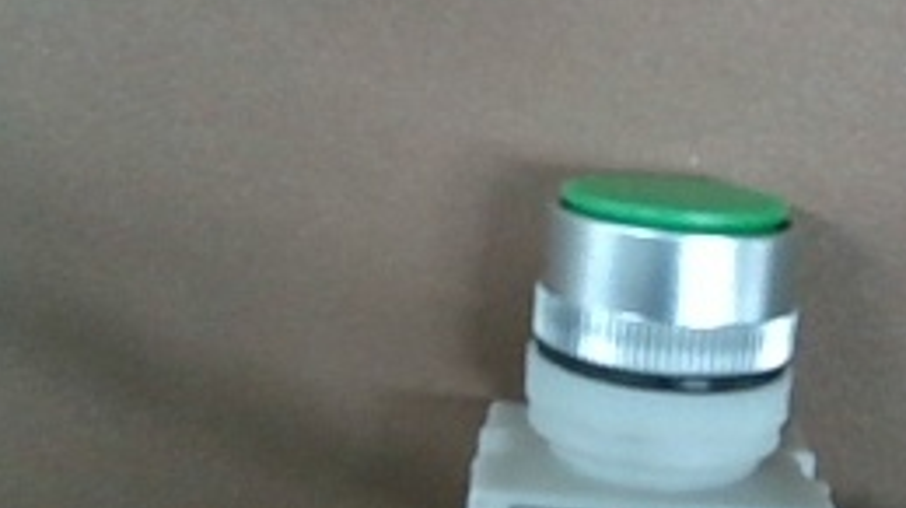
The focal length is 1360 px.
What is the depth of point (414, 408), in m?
0.157
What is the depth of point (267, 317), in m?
0.155
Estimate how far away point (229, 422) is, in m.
0.156
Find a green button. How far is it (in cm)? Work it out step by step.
Location: (631, 201)
Endpoints: (561, 193), (787, 212)
Apparent span = sqrt((787 - 561)^2 + (212 - 193)^2) = 227 px
True span ≈ 2.3 cm
Depth = focal length * true span / apparent span = 1360 * 2.3 / 227 = 13.8 cm
